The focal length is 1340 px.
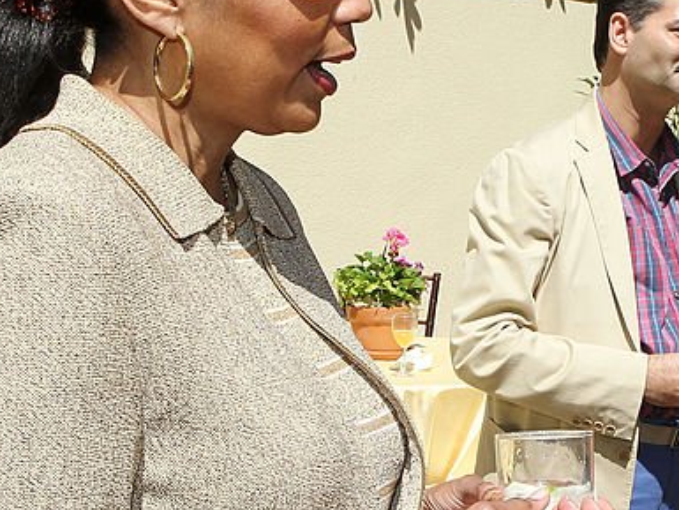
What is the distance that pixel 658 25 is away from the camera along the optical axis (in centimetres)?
331

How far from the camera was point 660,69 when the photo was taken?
3.30 meters

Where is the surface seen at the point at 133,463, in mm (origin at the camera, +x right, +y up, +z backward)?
(-192, -197, -1302)

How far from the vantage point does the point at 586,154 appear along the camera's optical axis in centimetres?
318

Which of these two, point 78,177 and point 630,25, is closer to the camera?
point 78,177

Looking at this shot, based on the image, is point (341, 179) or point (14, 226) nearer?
point (14, 226)

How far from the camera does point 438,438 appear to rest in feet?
15.6

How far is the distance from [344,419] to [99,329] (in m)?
0.30

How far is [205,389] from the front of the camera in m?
1.36

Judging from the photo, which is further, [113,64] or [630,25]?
[630,25]

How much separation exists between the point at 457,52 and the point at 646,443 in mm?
4941

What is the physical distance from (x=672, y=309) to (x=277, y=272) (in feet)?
5.92

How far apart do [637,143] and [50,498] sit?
7.76 ft

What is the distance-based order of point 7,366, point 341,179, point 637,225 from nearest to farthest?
point 7,366 → point 637,225 → point 341,179

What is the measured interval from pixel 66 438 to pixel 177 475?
133 millimetres

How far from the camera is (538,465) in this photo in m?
1.64

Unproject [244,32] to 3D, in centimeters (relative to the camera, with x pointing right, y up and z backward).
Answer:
(-10, 25, -153)

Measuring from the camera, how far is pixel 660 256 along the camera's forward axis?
10.6 feet

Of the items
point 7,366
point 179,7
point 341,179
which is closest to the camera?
point 7,366

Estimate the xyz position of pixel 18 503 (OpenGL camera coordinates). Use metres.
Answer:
(-0.28, -0.22, -1.24)

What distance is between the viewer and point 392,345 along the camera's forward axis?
5.13m

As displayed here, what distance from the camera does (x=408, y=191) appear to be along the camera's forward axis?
757cm

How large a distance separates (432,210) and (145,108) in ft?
20.0
